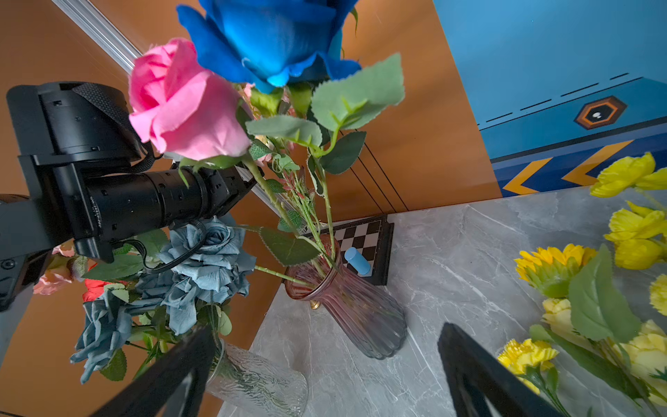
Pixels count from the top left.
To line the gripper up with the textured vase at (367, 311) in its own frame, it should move 6.0 centimeters to the right and 20.6 centimeters down.
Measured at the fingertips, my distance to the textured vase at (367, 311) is 28.4 centimeters.
